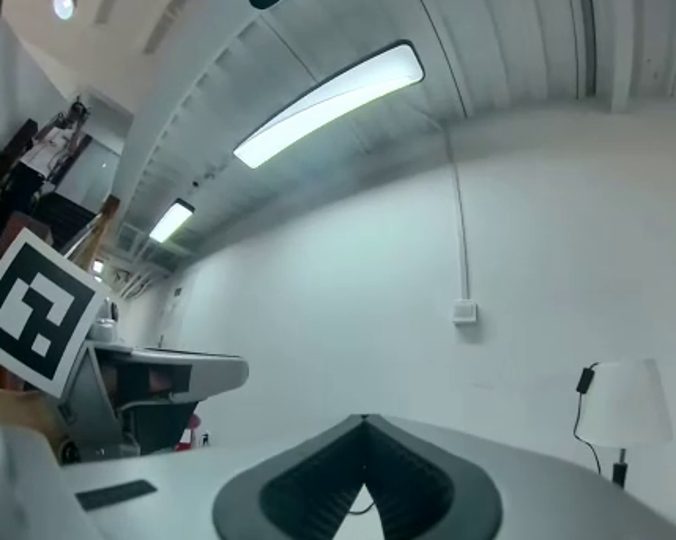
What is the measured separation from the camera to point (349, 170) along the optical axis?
1.728 meters

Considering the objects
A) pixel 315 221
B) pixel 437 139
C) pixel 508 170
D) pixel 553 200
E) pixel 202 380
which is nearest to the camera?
pixel 202 380

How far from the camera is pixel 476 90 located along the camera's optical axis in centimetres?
110.5

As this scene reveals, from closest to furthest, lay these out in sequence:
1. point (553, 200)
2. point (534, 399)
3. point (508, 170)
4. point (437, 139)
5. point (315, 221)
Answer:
1. point (534, 399)
2. point (553, 200)
3. point (508, 170)
4. point (437, 139)
5. point (315, 221)

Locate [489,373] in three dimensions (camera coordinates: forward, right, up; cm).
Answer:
(66.9, 51.5, -35.0)

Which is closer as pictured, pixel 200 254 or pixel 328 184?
pixel 328 184

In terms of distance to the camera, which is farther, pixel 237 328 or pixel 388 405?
pixel 237 328

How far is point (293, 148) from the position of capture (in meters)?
1.770

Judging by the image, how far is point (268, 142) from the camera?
1326mm

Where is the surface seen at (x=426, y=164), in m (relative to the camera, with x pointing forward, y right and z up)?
(1.284, 0.497, 0.624)

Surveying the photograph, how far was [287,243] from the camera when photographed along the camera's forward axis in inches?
70.36

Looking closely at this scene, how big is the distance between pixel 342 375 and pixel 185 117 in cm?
211.8

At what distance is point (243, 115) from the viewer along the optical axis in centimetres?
154.3

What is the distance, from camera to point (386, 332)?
0.986 m

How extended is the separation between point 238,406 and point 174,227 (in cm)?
203.8

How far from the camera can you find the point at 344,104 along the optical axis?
1054 millimetres

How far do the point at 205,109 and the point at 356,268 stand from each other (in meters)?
1.605

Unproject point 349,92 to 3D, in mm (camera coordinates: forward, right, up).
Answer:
(992, 34, 830)

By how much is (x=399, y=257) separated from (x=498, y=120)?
40.84 inches

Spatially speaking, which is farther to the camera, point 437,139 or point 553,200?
point 437,139

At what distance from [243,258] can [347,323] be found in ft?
4.671

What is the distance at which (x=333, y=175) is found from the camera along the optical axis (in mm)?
1826

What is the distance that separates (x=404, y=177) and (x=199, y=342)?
2257 millimetres
